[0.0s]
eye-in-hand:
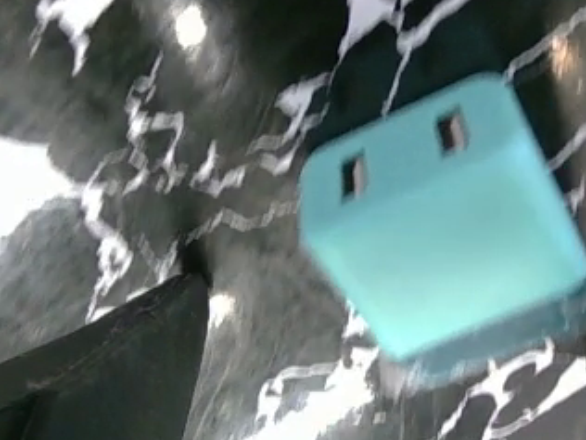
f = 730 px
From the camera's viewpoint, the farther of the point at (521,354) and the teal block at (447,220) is the point at (521,354).
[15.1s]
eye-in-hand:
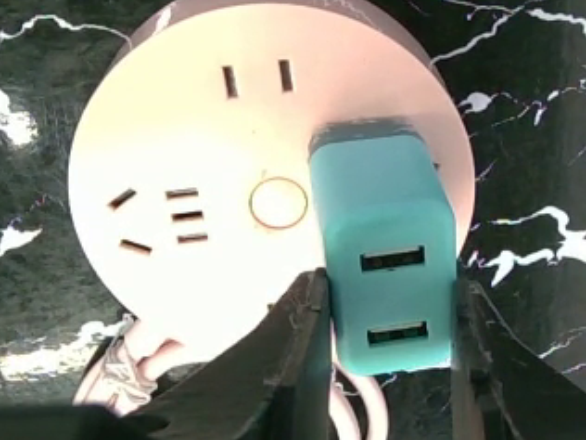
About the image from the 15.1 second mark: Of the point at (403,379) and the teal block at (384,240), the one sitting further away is the point at (403,379).
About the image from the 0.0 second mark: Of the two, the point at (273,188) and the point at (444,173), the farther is the point at (273,188).
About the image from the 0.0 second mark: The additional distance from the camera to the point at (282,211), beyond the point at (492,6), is 1.1 inches.
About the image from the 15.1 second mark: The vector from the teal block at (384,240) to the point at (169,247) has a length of 2.7 inches.
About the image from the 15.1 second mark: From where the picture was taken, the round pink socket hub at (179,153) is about 7.0 inches away.
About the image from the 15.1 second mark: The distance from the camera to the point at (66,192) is 8.4 inches.
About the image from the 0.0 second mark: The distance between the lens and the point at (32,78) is 4.9 inches.
